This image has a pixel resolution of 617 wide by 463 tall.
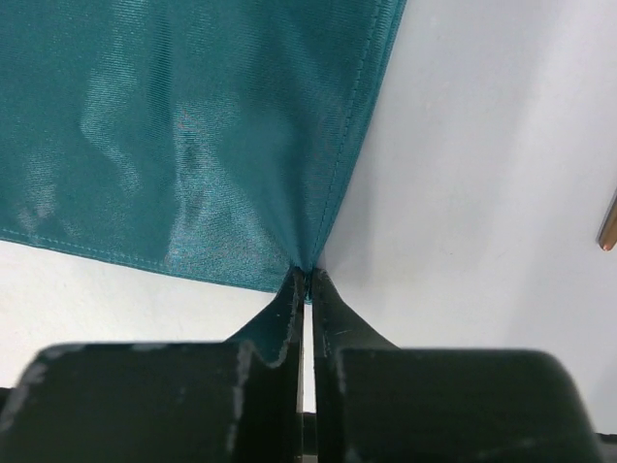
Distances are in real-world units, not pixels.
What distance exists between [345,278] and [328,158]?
51 mm

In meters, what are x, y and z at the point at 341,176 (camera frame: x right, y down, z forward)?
(0.011, -0.019, 0.127)

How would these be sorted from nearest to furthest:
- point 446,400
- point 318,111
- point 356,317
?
1. point 446,400
2. point 356,317
3. point 318,111

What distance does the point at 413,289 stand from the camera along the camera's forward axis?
151 mm

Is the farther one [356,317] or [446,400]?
[356,317]

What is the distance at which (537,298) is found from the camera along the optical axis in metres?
0.146

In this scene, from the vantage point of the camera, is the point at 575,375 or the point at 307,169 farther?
the point at 575,375

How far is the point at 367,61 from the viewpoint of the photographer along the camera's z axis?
0.350 ft

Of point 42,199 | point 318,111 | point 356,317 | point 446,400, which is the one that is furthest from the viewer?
point 42,199

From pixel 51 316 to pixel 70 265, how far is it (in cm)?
4.1

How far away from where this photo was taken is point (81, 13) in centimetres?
10.8

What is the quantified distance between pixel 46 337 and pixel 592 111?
251 millimetres

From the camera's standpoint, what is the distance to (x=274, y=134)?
0.123m

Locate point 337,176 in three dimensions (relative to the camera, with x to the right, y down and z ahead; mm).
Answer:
(10, -19, 128)

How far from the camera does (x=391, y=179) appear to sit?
0.126 meters

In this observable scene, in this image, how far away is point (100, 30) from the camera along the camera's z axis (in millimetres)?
110

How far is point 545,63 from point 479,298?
3.41 inches

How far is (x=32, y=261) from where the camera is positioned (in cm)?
16.6

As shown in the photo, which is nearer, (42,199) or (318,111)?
(318,111)

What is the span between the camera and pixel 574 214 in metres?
0.125

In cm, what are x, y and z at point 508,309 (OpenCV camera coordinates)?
(8.1, 3.1, 15.0)

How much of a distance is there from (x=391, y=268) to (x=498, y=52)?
79 mm

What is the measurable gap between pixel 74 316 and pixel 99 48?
0.130 metres
